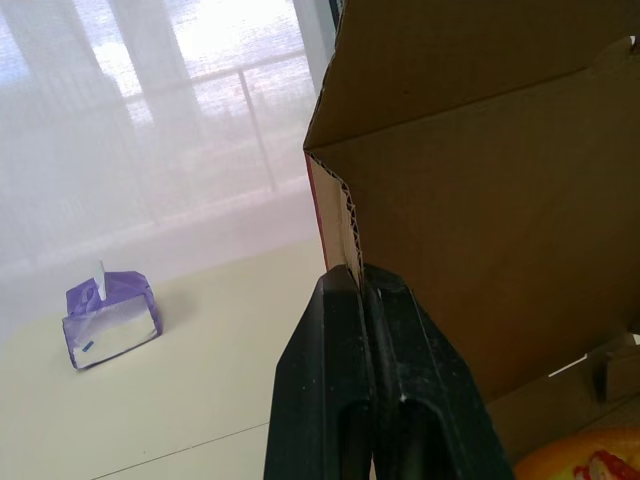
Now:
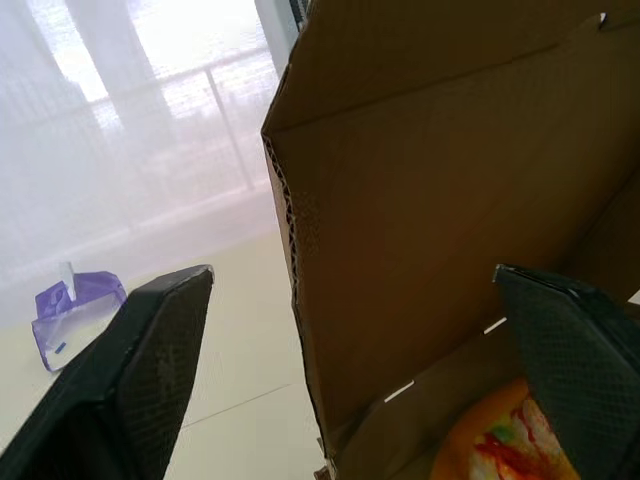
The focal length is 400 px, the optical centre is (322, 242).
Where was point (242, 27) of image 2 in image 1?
[277, 30]
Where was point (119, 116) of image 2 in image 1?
[151, 112]
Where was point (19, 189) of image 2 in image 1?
[51, 179]
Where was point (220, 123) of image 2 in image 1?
[249, 123]
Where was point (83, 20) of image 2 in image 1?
[123, 17]
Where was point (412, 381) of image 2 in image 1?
hidden
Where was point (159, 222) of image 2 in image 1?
[183, 218]
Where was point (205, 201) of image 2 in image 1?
[229, 200]
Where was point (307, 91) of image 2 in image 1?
moved
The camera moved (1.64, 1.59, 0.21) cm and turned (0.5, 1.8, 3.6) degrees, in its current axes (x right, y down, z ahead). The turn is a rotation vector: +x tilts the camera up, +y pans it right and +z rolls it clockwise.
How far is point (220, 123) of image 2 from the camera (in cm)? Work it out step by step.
Match in image 1: (249, 123)
Lens distortion: small
With the camera's turn undone = (249, 123) rotated by (-0.5, -1.8, -3.6) degrees = (229, 131)
Disparity in x = 229 - 220 = 9 px, too small to triangulate
Depth by eye ≈ 69.5 cm
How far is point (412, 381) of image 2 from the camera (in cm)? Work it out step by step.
Match in image 1: hidden, so can't triangulate
Depth by eye ≈ 25.3 cm
